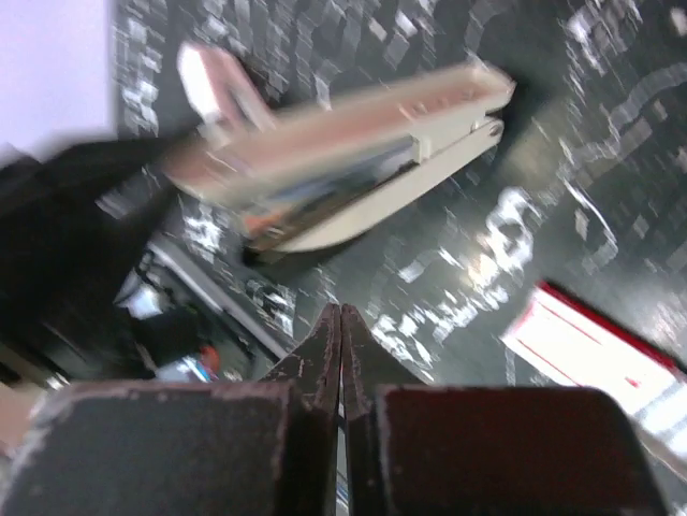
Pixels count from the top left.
distance camera to the surface at (610, 125)	7.5in.
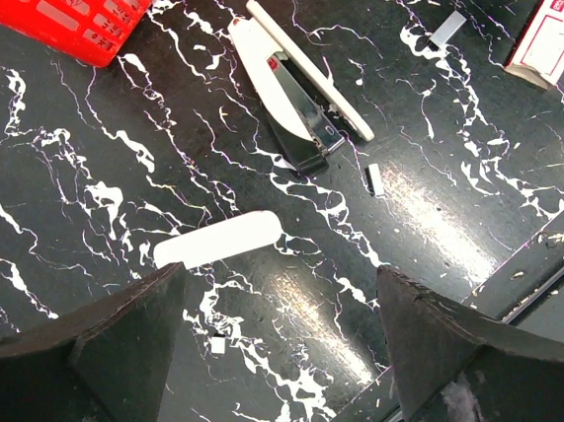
distance camera to the surface at (248, 91)	13.8in.
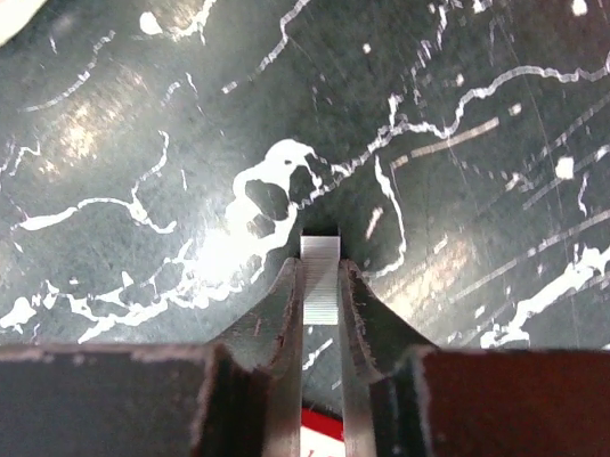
distance camera to the surface at (238, 24)	5.1in.
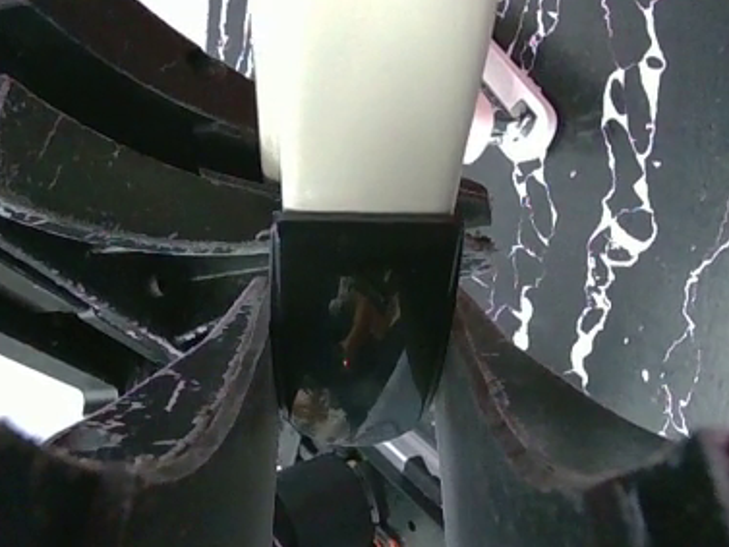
distance camera to the surface at (165, 430)	3.2in.
